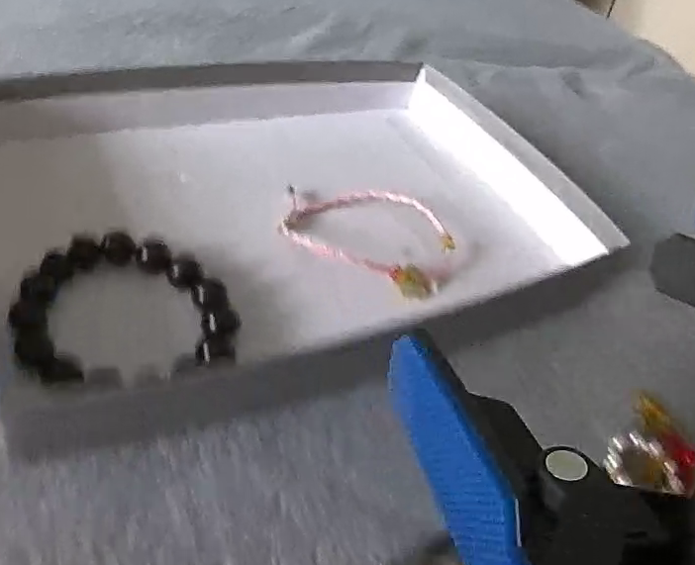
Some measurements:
- the surface at column 437, row 413 z-depth: 0.101m.
- range to the surface at column 585, row 497: 0.077m.
- larger camera distance the surface at column 346, row 20 or the surface at column 277, row 454: The surface at column 346, row 20.
- camera-to-surface at column 124, row 511 distance: 0.165m.
- the surface at column 560, row 141 depth estimate: 0.462m.
